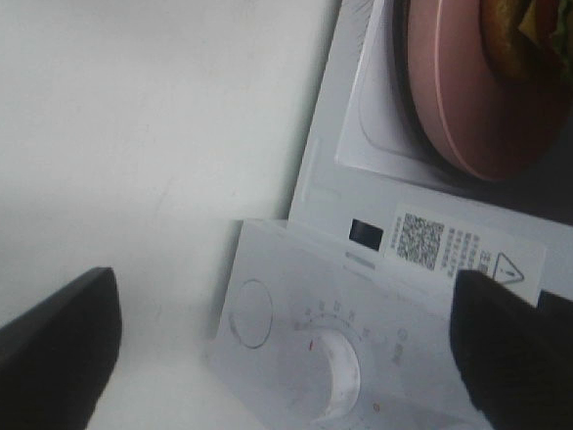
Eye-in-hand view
(1) Compute the distance along the gripper's forward axis from the finger tips to the pink plate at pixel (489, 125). Report lengths in cm. No need to be exact. Number only.
Solution: 23
(2) How far is the burger from the fingertips, broken down into sideways, up-down and forward-back? Report lengths in cm. No need to be exact.
Solution: right: 16, up: 6, forward: 21
(3) Tell me the horizontal and vertical moves to align the end effector with the round button at pixel (252, 311). Report lengths in cm. No need to be exact.
Solution: left: 2, down: 10
(4) how far do I still have to push forward to be even with the round button at pixel (252, 311)
Report lengths in cm. No need to be exact. Number only.
Solution: 13
(5) Do you need to move left to be aligned with the pink plate? Return a boolean.
Solution: False
